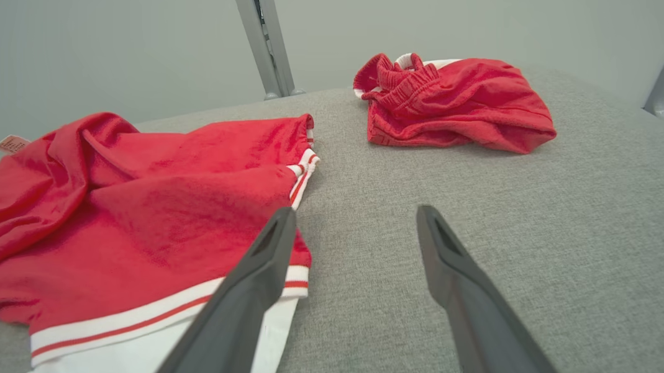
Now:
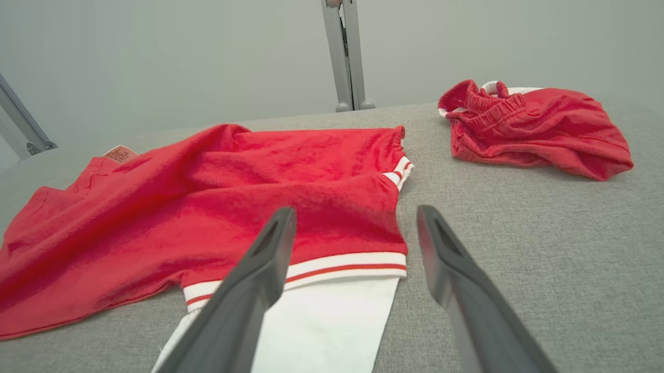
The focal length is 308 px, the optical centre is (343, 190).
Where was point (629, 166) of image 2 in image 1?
[552, 134]
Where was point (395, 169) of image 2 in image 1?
[299, 163]
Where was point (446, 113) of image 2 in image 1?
[362, 94]
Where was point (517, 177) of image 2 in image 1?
[436, 159]
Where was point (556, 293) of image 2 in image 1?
hidden
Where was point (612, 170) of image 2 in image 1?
[535, 141]
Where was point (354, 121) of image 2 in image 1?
[266, 111]
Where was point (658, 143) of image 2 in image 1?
[580, 107]
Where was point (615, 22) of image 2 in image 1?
out of view
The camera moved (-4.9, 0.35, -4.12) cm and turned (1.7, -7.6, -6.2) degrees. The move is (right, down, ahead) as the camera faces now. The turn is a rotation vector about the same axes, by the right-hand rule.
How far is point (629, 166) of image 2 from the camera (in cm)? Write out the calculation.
In image 1: (552, 134)
Lens distortion: too large to triangulate
Depth ≈ 25.7 cm
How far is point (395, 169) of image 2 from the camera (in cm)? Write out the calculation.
In image 1: (299, 163)
Lens distortion: small
Without the rotation = (299, 163) rotated by (-1.7, 7.6, 6.2) degrees = (343, 170)
Shift in x = 343 − 395 = -52 px
Pixels from centre = 343 − 343 = 0 px
Depth = (focal length × move right − pixels from centre × move ahead) ÷ shift = (308 × (-4.9) − 0 × (-4.12)) ÷ (-52) = (-1509.2 − 0) ÷ (-52) = -1509.2 ÷ (-52) = 29.0 cm
